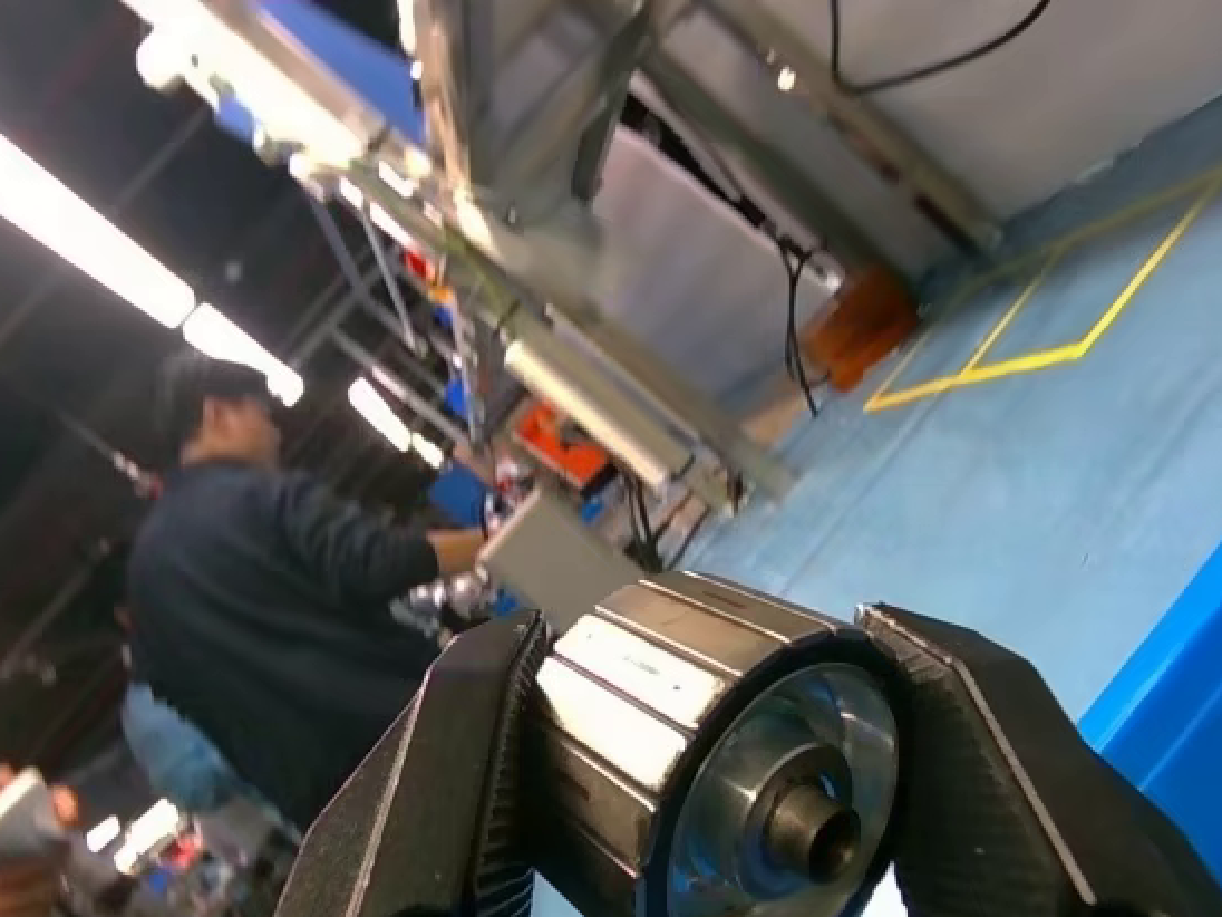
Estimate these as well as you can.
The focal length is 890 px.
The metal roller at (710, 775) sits 0.074 m from the camera.
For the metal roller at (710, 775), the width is 0.038 m.
